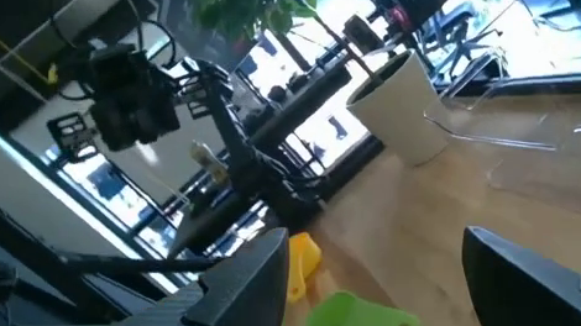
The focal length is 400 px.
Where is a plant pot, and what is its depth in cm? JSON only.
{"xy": [388, 104], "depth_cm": 55.6}
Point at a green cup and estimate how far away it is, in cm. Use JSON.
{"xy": [350, 321], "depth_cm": 37.2}
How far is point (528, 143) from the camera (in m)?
0.46
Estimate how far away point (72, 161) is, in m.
0.47
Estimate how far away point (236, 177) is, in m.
0.72
